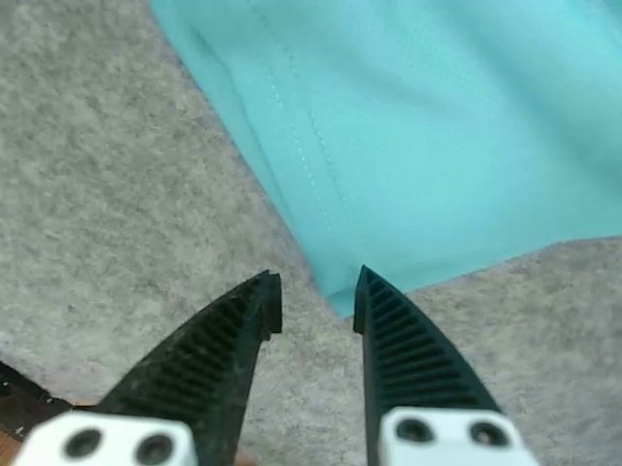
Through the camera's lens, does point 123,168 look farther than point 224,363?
Yes

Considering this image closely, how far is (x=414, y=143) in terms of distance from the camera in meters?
0.119

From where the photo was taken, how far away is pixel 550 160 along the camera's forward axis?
11.9cm

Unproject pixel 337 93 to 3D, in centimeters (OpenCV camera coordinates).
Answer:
(0.8, -3.4, 11.4)

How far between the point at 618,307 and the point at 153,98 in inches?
6.12

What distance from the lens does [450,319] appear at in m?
0.152

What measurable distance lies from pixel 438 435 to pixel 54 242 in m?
0.130

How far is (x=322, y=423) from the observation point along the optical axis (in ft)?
0.613

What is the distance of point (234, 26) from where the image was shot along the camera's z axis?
0.107 meters

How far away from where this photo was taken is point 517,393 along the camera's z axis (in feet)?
0.555

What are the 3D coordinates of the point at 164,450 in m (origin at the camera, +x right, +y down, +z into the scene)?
(-0.023, 0.037, 0.073)

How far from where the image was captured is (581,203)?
12.4 cm

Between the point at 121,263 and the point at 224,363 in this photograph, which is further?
the point at 121,263

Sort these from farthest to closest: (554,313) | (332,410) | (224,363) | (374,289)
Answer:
(332,410), (554,313), (374,289), (224,363)

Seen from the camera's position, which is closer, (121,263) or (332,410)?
(121,263)

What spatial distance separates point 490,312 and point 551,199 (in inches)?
1.73

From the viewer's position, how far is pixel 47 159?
13.0 cm

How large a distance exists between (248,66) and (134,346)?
0.114 meters

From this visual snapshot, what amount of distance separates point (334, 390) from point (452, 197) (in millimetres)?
93

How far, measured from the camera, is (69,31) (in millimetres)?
110

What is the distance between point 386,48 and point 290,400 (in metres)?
0.138

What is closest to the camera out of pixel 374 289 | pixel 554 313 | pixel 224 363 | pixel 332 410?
pixel 224 363

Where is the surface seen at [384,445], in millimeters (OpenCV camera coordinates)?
(13, 36, 73)
